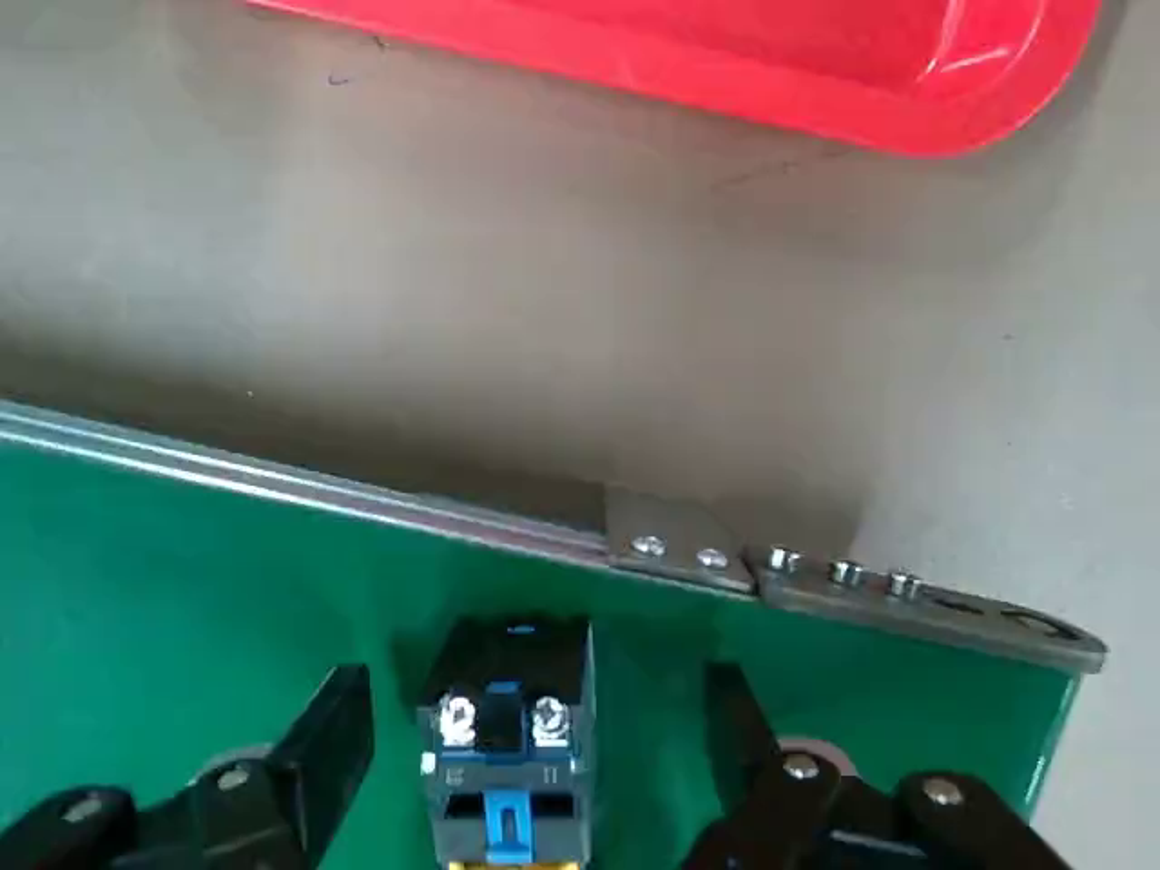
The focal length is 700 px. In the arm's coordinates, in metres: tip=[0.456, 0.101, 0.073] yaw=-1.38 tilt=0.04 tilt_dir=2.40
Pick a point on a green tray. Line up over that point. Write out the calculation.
Green tray: at (183, 599)
Where the gripper would land: (543, 684)
Gap right in the picture ≈ -0.081 m
Gap up in the picture ≈ 0.019 m
Picture right, in the arm's axes = (cos(yaw), sin(yaw)) = (cos(-1.38), sin(-1.38)) = (0.190, -0.982)
Picture up, in the arm's axes = (-sin(yaw), cos(yaw)) = (0.982, 0.190)
Move = gap right × picture right + gap up × picture up = -0.081 × (0.190, -0.982) + 0.019 × (0.982, 0.190) = (0.003, 0.083) m
Target = tip + move = (0.456, 0.101) + (0.003, 0.083) = (0.459, 0.184) m
Distance to move = √(0.003² + 0.083²) = 0.083 m
Lined up before the move (within 0.02 m)? 0.083 ≥ 0.02, so no
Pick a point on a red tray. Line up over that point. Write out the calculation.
Red tray: at (903, 77)
Where the gripper would land: (543, 684)
Gap right in the picture ≈ 0.097 m
Gap up in the picture ≈ 0.149 m
Picture right, in the arm's axes = (cos(yaw), sin(yaw)) = (cos(-1.38), sin(-1.38)) = (0.190, -0.982)
Picture up, in the arm's axes = (-sin(yaw), cos(yaw)) = (0.982, 0.190)
Move = gap right × picture right + gap up × picture up = 0.097 × (0.190, -0.982) + 0.149 × (0.982, 0.190) = (0.165, -0.067) m
Target = tip + move = (0.456, 0.101) + (0.165, -0.067) = (0.621, 0.034) m
Distance to move = √(0.165² + (-0.067)²) = 0.178 m
Lined up before the move (within 0.02 m)? 0.178 ≥ 0.02, so no
